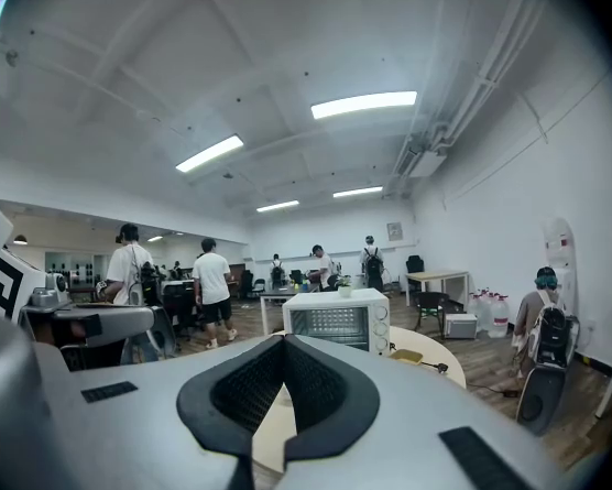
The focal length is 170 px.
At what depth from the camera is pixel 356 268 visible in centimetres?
483.6

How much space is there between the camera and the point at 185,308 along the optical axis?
83.40 inches

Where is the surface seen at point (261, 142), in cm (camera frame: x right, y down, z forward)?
(-81.3, -196.4, 283.3)

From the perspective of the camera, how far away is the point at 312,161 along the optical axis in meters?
3.468

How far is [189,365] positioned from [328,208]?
5.291m

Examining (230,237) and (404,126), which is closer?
(404,126)

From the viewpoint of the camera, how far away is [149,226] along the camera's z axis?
2.394 meters

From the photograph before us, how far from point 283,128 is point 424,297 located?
3.425 m

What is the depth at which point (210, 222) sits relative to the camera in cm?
397.7

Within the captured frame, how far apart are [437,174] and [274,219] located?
184.14 inches

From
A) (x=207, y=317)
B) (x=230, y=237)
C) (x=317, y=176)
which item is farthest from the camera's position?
(x=230, y=237)

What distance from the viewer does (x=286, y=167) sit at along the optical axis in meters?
3.629

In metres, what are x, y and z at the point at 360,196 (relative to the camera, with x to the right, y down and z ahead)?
(1.643, -1.452, 4.851)

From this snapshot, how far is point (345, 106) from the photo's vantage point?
5.004ft

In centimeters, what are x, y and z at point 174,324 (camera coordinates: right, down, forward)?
(-186.7, 113.6, 181.3)

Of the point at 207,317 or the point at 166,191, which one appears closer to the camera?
the point at 207,317

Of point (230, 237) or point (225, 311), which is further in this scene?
point (230, 237)

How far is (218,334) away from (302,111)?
4.036 m

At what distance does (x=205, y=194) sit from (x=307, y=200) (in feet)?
9.552

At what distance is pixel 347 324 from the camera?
0.829 m

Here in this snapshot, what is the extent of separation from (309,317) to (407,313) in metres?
3.145

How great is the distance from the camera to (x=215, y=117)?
2.065 m

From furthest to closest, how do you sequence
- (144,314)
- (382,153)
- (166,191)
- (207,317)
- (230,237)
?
(230,237)
(382,153)
(166,191)
(207,317)
(144,314)
